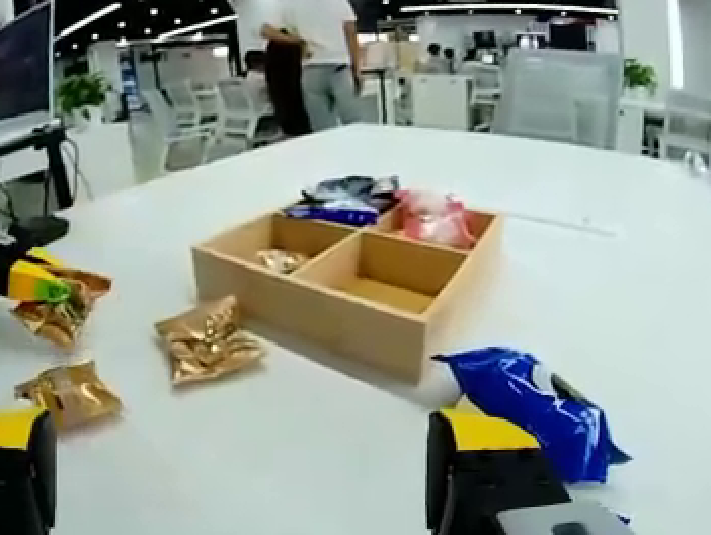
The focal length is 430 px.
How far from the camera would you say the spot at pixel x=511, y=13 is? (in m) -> 5.192 meters
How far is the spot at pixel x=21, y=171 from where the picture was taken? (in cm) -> 134.4 centimeters
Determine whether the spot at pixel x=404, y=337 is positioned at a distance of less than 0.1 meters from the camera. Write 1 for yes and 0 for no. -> 0
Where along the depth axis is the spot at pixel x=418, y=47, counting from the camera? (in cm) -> 527.9 centimeters
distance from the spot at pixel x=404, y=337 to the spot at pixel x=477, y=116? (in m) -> 5.688 meters
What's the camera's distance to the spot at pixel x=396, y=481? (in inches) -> 7.7 inches
